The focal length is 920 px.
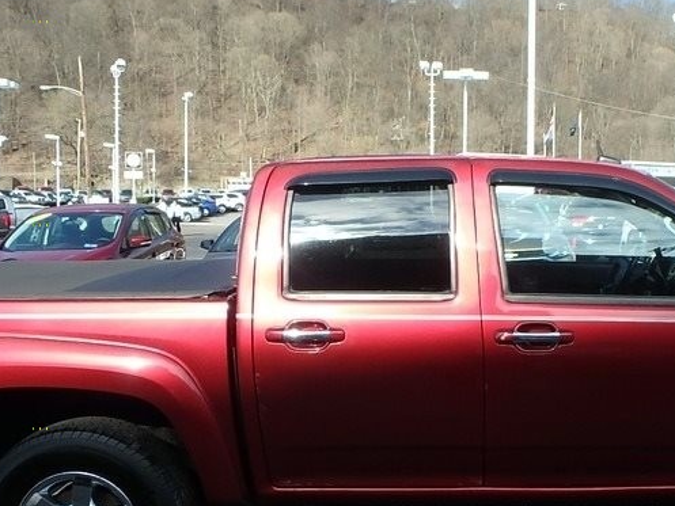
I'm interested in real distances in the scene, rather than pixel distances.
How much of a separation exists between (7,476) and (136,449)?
487 millimetres

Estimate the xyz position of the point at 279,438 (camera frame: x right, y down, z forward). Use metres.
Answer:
(-0.22, 0.72, 3.61)

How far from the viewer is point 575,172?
147 inches

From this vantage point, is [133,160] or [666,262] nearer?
[666,262]

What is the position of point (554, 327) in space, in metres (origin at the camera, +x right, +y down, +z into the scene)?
(0.83, 0.29, 3.45)

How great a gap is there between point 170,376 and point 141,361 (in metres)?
0.12

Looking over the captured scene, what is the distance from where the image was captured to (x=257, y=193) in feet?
12.5

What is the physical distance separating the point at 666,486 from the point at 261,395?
1630mm

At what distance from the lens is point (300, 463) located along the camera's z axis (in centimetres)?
364

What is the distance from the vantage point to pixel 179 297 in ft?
12.1

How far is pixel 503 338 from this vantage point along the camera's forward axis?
3.46 metres

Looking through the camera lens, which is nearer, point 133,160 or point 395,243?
point 395,243

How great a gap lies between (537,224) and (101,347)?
179 centimetres

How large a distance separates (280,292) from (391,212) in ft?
1.81

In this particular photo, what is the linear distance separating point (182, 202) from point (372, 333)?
6084 centimetres

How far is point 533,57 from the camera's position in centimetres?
2048

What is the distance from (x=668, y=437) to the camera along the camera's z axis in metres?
3.45

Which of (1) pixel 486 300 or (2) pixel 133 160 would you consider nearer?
(1) pixel 486 300

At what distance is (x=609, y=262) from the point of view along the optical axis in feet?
12.9

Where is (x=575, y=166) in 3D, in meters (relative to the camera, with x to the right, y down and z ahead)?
(0.99, -0.36, 3.76)

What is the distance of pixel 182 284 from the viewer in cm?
423
